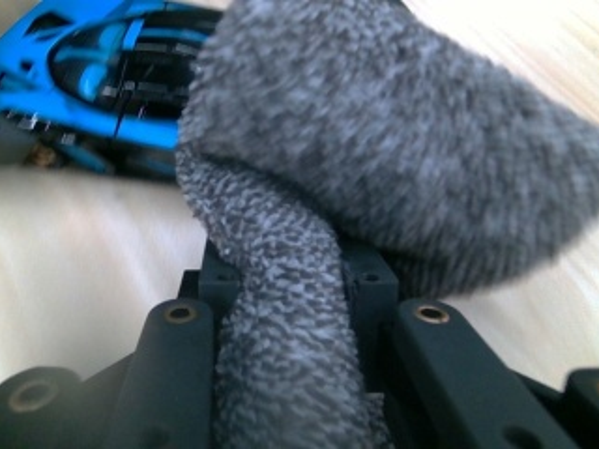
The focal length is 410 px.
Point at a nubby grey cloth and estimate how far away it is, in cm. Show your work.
Pixel: (401, 141)
Endpoints: (204, 224), (586, 224)
Apparent span = 586 - 204 = 382 px
Physical span: about 7.3 cm
Distance = focal length * physical span / apparent span = 410 * 7.3 / 382 = 7.8 cm
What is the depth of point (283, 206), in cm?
8.3
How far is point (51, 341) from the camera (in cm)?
11.8
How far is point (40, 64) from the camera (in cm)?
13.2
